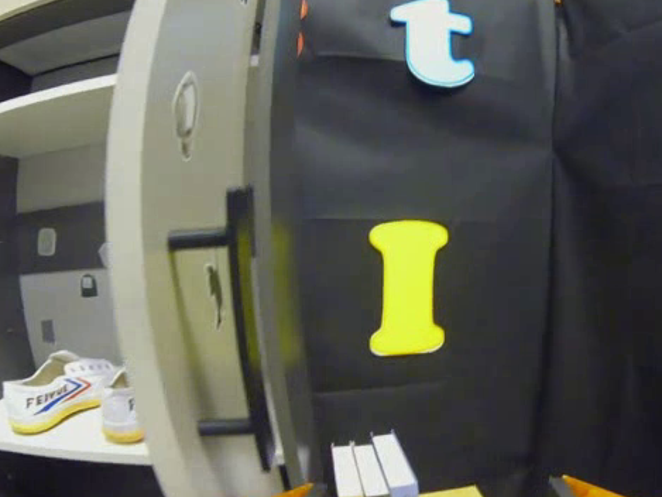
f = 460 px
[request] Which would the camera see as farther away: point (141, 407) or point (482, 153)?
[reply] point (482, 153)
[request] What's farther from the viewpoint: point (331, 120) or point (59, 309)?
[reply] point (331, 120)
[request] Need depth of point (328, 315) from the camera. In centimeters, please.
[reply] 86.2
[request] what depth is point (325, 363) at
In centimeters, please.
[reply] 85.4
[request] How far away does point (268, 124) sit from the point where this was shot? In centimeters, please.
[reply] 38.9
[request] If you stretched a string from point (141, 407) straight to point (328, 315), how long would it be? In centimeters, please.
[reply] 71.3
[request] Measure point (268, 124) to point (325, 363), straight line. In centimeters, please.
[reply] 60.0
